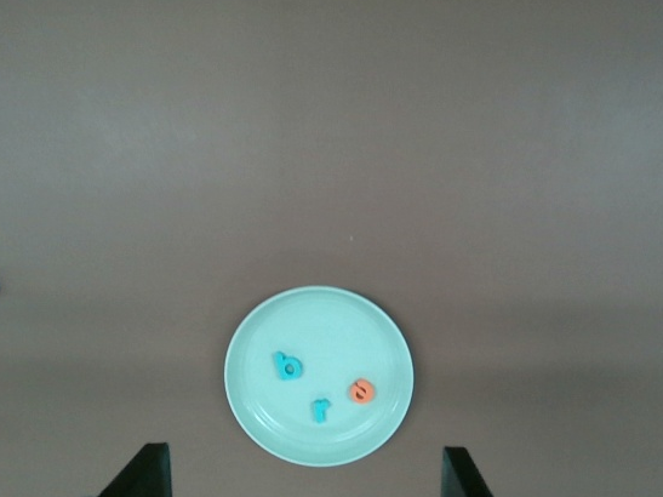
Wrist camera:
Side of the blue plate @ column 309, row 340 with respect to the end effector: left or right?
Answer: Left.
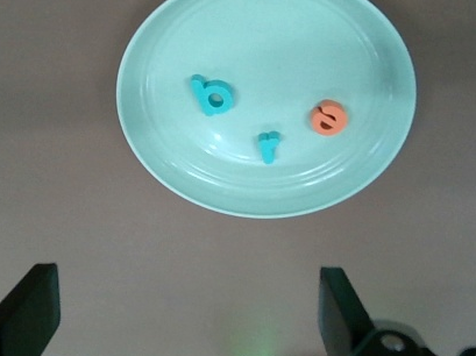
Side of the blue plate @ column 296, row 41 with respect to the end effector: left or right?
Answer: Right.
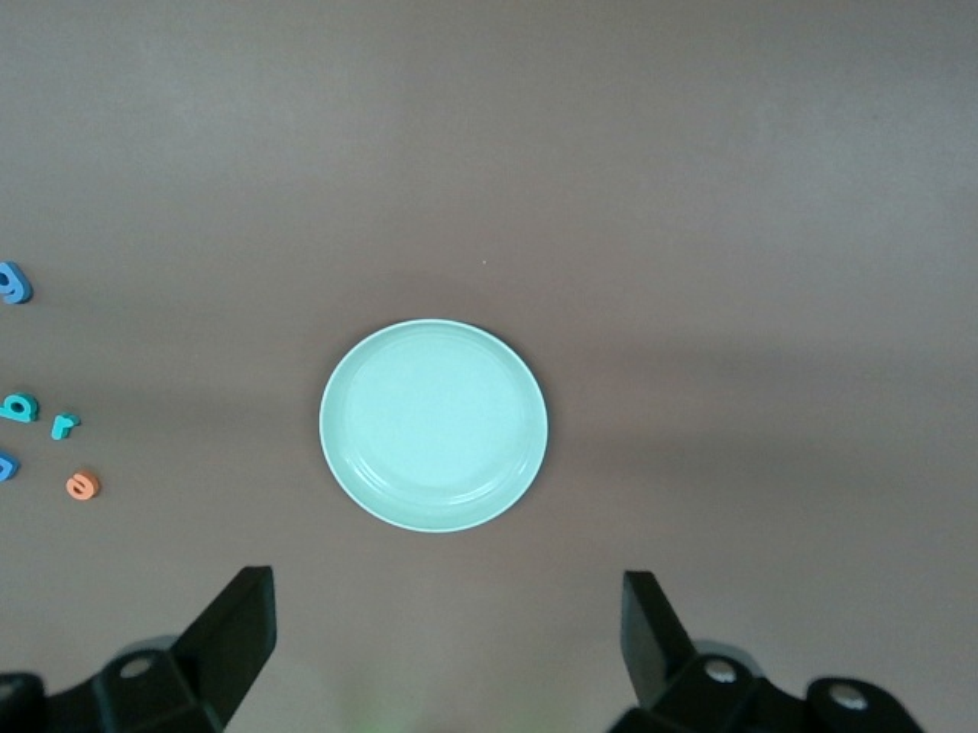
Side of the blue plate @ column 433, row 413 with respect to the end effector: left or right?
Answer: Left.
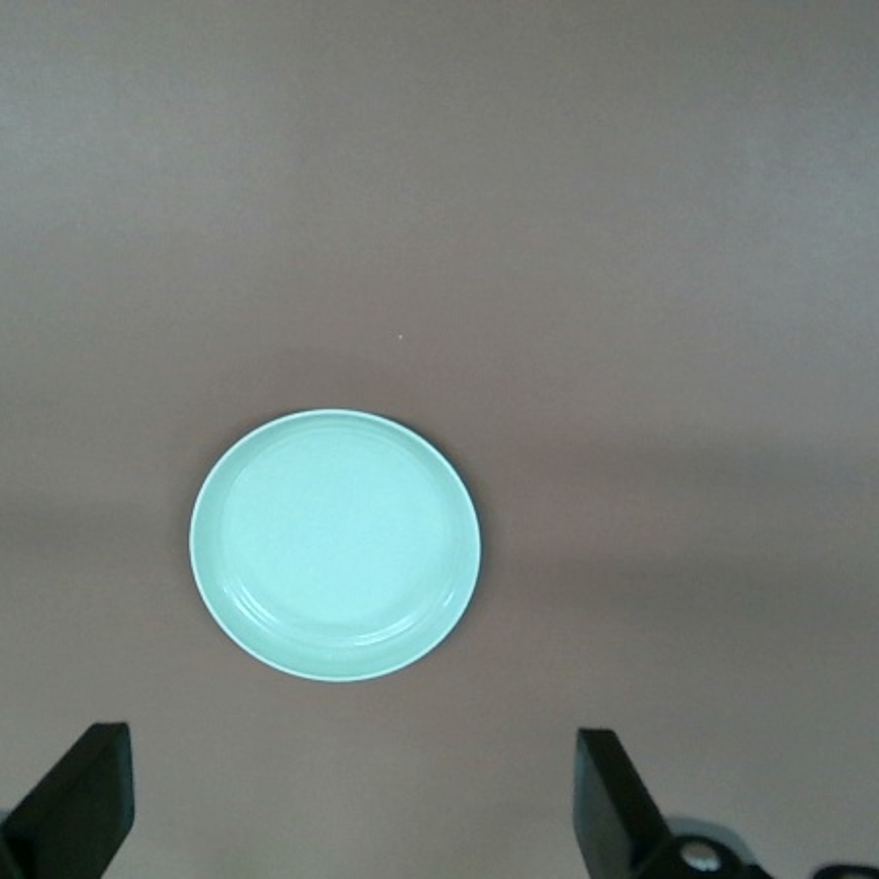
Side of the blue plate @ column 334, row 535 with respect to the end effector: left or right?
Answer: Left.
